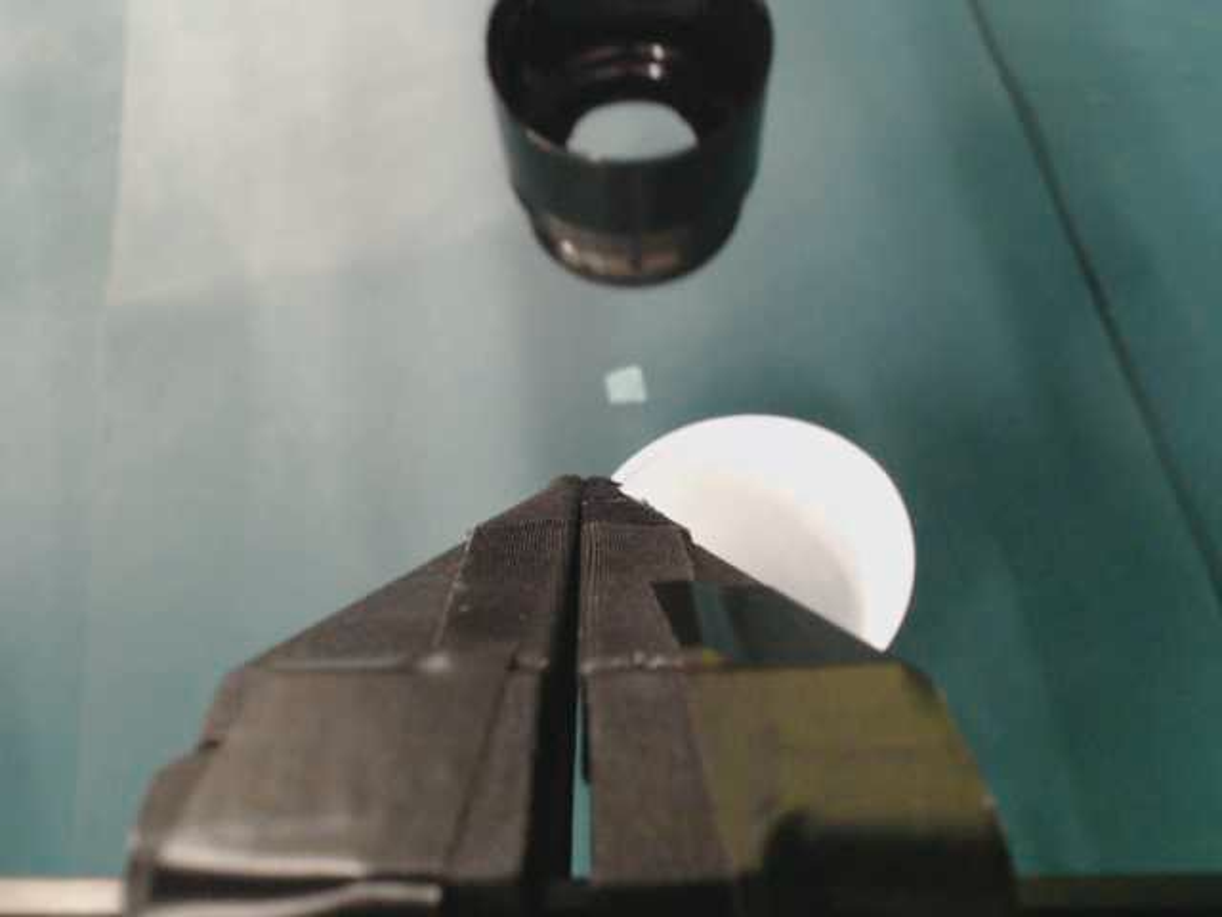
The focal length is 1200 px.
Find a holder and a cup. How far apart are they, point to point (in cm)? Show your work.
Holder: at (629, 134), depth ≈ 44.0 cm
Cup: at (783, 518), depth ≈ 31.6 cm
Gap in the image plane ≈ 14.7 cm
Depth gap = 44.0 - 31.6 = 12.4 cm
Distance = √(gap in the image plane² + depth gap²) = √(14.7² + 12.4²) = 19.2 cm
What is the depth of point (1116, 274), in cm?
38.5
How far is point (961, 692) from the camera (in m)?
0.33
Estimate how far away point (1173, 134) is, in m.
0.41
